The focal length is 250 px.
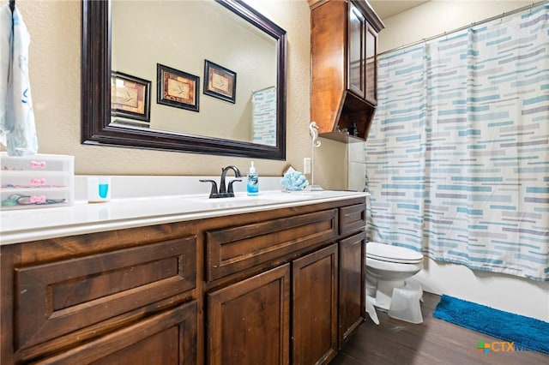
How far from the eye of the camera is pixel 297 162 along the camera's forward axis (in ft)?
6.17

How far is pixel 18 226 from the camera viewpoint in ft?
1.48

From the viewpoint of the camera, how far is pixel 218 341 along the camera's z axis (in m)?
0.76

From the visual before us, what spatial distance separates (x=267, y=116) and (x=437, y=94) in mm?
1705

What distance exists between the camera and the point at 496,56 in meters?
2.03

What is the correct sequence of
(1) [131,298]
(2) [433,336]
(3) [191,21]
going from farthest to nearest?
(2) [433,336] → (3) [191,21] → (1) [131,298]

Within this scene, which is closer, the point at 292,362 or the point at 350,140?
the point at 292,362

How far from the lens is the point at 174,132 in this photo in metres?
1.17

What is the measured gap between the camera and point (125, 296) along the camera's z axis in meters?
0.56

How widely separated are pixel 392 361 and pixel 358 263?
22.6 inches

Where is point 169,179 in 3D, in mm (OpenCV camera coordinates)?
(-471, -13, 1124)

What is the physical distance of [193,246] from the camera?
2.25 feet

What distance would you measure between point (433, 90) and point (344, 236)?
181 centimetres

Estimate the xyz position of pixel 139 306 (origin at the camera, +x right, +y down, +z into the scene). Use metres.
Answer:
(-0.31, 0.29, 0.58)

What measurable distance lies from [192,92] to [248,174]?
1.68 ft

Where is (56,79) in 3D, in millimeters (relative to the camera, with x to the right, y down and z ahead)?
(-759, -359, 872)

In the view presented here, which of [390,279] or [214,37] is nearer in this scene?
[214,37]

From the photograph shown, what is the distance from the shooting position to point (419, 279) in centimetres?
241

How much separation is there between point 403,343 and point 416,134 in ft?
5.79

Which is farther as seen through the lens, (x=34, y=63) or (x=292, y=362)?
(x=292, y=362)

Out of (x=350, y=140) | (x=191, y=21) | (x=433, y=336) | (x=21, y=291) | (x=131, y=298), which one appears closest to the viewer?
(x=21, y=291)

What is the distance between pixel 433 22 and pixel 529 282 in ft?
7.71

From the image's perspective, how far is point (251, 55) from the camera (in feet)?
5.09
